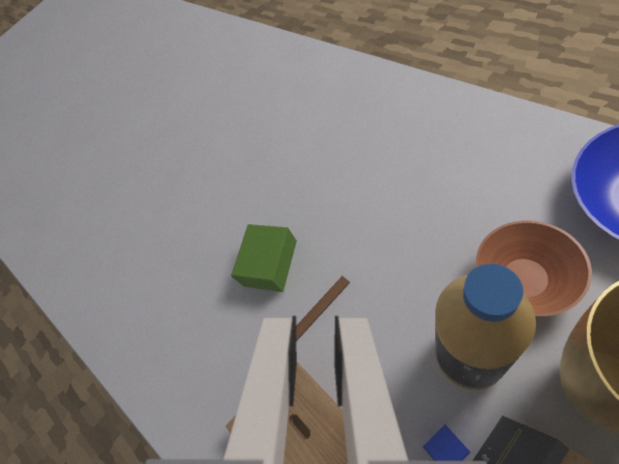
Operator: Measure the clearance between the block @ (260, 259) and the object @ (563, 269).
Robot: About 196 mm.
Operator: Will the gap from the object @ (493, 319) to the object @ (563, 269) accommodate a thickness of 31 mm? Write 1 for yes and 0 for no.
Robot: 0
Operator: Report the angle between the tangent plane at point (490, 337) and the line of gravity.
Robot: About 27°.
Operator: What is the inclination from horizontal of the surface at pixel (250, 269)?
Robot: About 0°.
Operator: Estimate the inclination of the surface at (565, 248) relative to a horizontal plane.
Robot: About 51°.
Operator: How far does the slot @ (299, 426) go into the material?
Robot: About 13 mm.
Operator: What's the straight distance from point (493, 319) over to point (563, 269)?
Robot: About 198 mm.
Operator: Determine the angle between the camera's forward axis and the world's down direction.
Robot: About 32°.
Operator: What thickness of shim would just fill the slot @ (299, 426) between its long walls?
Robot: About 10 mm.
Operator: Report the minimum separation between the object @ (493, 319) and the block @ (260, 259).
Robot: About 170 mm.
